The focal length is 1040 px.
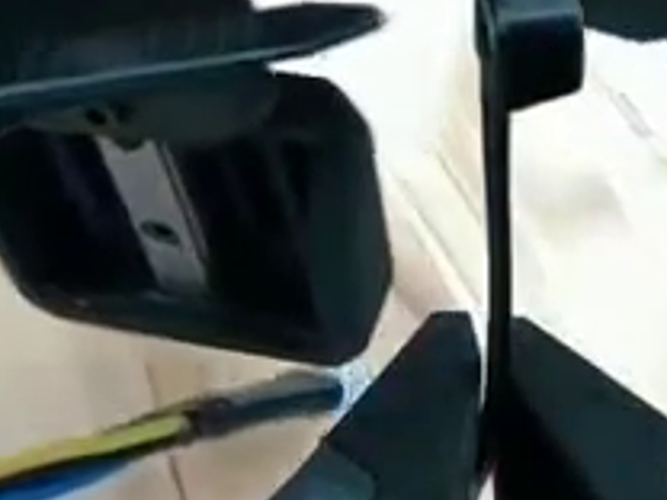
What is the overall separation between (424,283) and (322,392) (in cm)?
5.1

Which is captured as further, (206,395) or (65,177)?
(206,395)

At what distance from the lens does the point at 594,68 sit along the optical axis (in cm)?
37.7

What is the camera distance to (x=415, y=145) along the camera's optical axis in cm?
28.9

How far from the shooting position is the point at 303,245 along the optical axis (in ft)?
0.48

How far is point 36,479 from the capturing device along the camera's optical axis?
178 mm

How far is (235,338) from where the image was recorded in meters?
0.16

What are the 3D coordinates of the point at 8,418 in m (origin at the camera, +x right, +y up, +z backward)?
(-0.055, -0.028, -0.182)

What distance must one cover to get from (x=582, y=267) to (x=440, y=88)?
6.9cm

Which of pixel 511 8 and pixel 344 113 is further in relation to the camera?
pixel 344 113

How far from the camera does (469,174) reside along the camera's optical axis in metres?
0.29

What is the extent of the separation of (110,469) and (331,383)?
52 mm

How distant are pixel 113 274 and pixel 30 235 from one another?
1.6cm

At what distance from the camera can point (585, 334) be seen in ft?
0.91

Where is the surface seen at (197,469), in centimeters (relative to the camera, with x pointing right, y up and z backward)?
(-2.5, -4.0, -19.4)

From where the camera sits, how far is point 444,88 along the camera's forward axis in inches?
12.35
